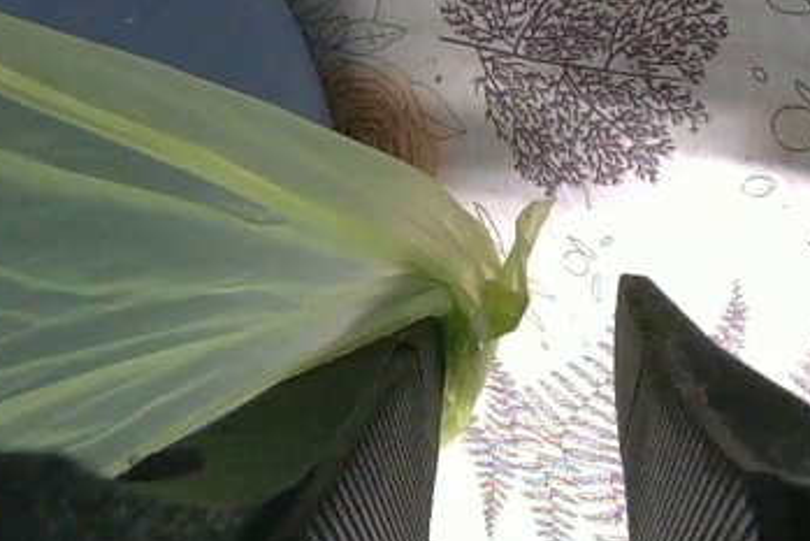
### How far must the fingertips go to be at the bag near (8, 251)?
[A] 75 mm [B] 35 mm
[A] 75 mm

